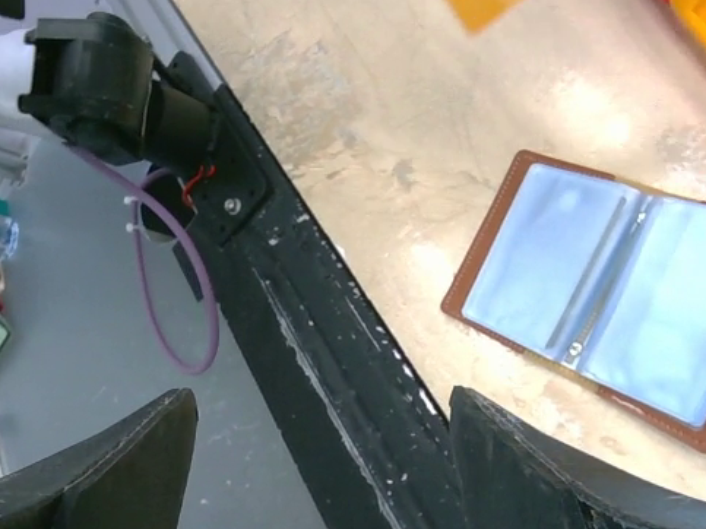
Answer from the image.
Q1. Is the card holder at (626, 285) on the gripper's right or left side?
A1. Right

Q2. What is the forward (approach-axis) distance from the jaw tips to the card holder at (626, 285)? (Unit: cm) No need to be exact.
A2. Approximately 11 centimeters

